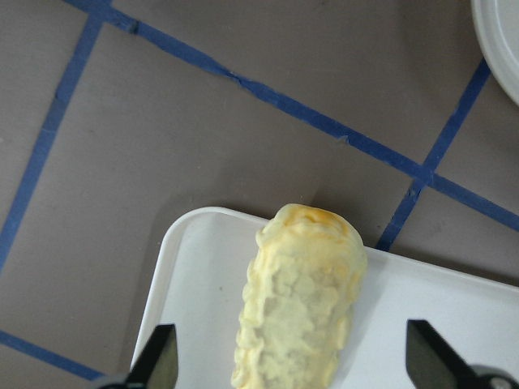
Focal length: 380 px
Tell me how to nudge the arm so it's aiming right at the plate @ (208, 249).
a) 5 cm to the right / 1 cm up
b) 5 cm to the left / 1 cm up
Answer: b
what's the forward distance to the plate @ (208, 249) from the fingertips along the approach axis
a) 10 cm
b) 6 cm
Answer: a
